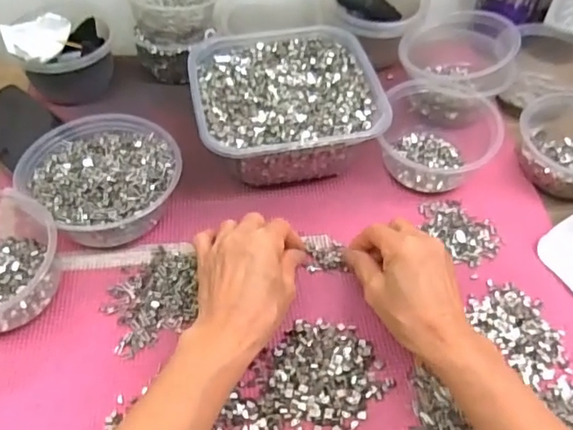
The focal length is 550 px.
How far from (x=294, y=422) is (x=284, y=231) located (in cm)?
14.4

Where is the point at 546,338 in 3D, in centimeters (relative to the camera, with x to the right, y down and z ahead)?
(20.6, 9.8, 43.2)

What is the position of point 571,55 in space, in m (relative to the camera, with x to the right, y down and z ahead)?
(0.342, -0.191, 0.653)

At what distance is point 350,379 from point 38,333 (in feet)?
0.81

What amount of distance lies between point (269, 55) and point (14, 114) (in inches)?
14.76

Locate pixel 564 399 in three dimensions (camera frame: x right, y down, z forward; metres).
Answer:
(0.203, 0.135, 0.400)

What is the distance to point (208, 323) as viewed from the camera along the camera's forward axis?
1.244ft

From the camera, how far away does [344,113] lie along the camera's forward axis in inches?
20.03

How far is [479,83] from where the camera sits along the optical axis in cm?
58.2

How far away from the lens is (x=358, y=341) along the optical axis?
1.410 ft

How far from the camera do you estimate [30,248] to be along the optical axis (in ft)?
1.51

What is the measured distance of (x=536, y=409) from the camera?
335 millimetres

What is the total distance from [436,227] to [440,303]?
0.429 ft

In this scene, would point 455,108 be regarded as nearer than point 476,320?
No

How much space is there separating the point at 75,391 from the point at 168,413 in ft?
0.39

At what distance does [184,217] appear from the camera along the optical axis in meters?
0.51

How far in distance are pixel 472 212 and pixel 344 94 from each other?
168 millimetres

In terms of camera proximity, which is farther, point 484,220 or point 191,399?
point 484,220

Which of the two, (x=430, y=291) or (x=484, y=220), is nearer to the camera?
(x=430, y=291)

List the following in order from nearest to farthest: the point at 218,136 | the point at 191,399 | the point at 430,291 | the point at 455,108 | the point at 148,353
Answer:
the point at 191,399, the point at 430,291, the point at 148,353, the point at 218,136, the point at 455,108

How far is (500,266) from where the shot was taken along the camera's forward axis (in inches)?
18.86

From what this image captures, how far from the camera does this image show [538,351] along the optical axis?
1.394 ft

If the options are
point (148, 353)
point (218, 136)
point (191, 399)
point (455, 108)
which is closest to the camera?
point (191, 399)
